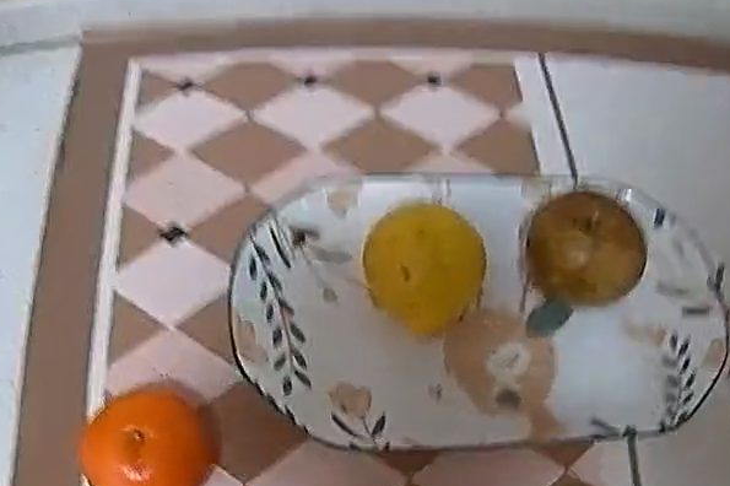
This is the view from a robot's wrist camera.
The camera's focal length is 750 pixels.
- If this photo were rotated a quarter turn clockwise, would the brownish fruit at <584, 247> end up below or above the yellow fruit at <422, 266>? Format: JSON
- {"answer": "below"}
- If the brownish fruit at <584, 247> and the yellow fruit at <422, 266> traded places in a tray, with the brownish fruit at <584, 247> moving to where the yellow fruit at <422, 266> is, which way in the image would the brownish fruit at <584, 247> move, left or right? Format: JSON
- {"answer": "left"}
